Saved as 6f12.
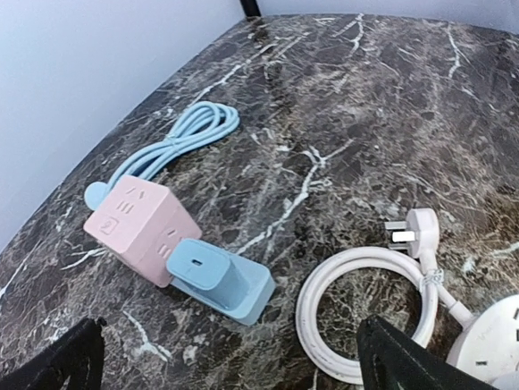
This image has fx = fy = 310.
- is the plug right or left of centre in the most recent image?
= left
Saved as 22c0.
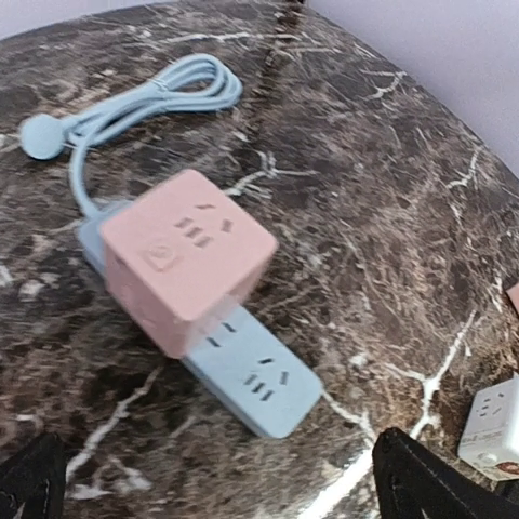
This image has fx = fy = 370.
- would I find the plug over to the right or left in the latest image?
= right
